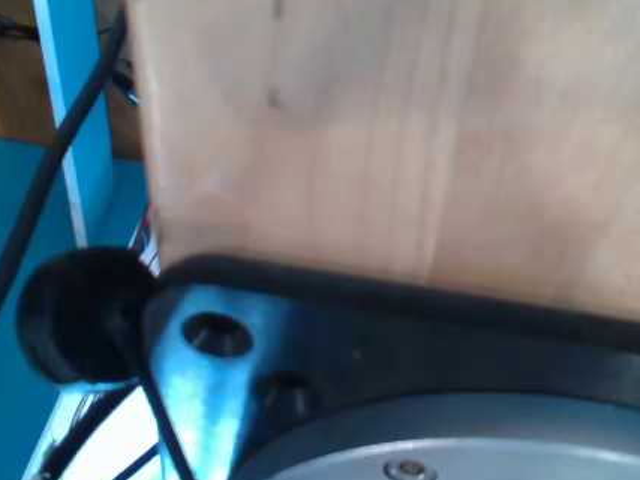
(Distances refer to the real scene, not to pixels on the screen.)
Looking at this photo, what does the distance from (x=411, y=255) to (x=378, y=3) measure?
0.043 meters

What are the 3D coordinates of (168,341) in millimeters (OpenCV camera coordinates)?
(-26, 17, 157)

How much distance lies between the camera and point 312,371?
0.156 metres

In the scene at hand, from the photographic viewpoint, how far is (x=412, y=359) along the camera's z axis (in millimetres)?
149

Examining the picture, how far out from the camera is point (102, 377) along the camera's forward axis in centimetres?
16.1

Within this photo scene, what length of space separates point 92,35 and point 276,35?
1.159 m

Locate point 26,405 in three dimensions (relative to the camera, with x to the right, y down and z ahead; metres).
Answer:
(-0.363, 0.204, 1.144)

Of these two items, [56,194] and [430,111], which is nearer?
[430,111]

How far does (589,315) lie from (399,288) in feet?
0.097

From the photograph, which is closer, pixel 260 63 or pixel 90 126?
pixel 260 63

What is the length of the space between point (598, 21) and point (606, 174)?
0.078 feet

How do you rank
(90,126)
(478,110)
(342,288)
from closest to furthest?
(478,110)
(342,288)
(90,126)

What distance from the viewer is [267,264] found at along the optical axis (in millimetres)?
146

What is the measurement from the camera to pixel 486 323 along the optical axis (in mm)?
142

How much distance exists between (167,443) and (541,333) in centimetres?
6.5

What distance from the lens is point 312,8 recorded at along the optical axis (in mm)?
112

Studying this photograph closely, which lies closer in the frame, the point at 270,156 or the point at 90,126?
the point at 270,156

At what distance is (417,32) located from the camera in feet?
0.367

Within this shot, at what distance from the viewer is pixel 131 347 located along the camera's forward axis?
6.33 inches

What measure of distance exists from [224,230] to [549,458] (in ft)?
0.198

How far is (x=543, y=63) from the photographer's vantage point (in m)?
0.112

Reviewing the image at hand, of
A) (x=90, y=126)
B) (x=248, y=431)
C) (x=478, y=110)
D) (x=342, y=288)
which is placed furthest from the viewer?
(x=90, y=126)

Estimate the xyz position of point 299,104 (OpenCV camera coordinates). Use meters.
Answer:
(-0.003, -0.018, 0.123)
